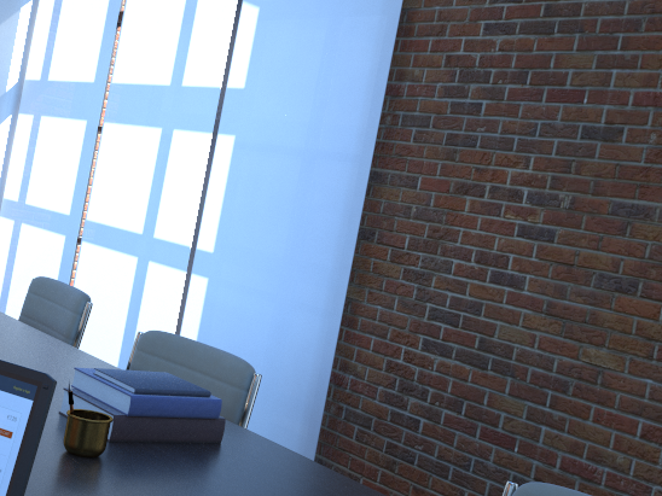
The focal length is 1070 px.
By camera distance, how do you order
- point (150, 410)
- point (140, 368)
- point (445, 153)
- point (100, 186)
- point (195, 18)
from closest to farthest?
point (150, 410)
point (140, 368)
point (445, 153)
point (195, 18)
point (100, 186)

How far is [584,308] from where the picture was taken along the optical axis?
394 cm

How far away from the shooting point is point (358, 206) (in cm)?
477

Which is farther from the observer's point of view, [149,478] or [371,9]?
[371,9]

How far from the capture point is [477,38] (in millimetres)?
4475

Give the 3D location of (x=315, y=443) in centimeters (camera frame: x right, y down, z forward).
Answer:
(-7, 87, 478)

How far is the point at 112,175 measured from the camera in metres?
6.42

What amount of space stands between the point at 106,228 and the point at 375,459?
101 inches

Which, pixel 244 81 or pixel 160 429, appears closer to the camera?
pixel 160 429

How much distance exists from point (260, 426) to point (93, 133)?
252cm

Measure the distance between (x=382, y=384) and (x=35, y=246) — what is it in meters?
3.34

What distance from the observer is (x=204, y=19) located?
5876 millimetres

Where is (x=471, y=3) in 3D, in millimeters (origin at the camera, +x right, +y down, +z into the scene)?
(583, -1023, 4525)

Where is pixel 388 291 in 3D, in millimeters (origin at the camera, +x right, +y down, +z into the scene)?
(245, 188, 4674)

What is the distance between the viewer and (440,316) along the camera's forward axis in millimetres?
4434

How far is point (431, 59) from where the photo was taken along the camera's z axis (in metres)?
4.65

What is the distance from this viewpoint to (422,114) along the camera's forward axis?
466cm

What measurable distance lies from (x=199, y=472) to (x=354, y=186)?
2.82 meters

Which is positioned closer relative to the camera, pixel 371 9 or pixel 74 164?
pixel 371 9

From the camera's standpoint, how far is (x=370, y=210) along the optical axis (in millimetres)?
4818

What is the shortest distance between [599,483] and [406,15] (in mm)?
2183

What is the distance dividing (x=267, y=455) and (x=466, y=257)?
7.07ft

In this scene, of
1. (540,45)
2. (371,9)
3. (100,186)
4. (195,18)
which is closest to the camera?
(540,45)
